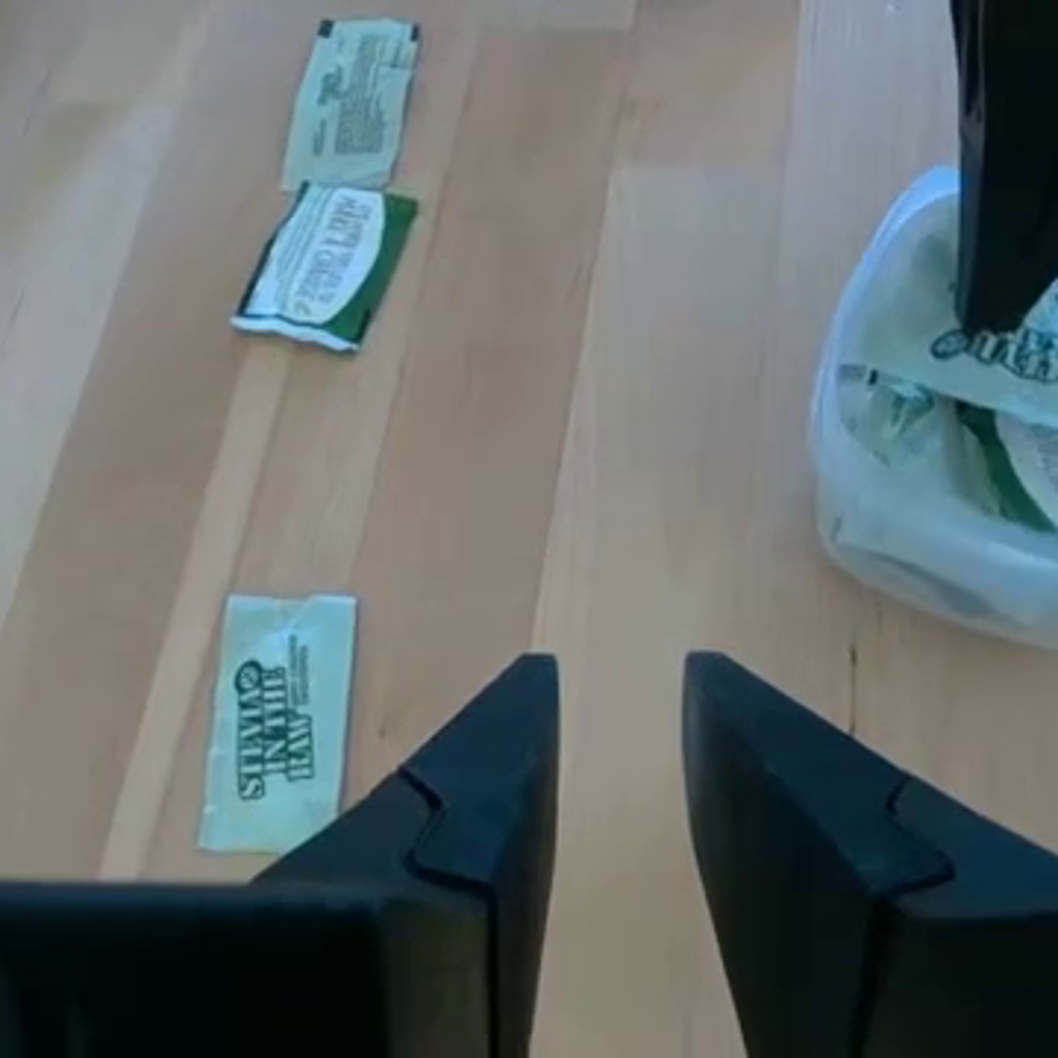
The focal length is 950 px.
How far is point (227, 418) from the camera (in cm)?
26.0
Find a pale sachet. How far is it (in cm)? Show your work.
Position in the image: (286, 645)
Edge pixels: (265, 849), (292, 601)
Size in pixels = √((292 - 265)² + (849 - 601)²) = 249 px
Actual size ≈ 5.9 cm
Distance = focal length · actual size / size in pixels = 950 · 5.9 / 249 = 22.5 cm
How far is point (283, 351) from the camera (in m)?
0.265
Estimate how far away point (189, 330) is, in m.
0.272
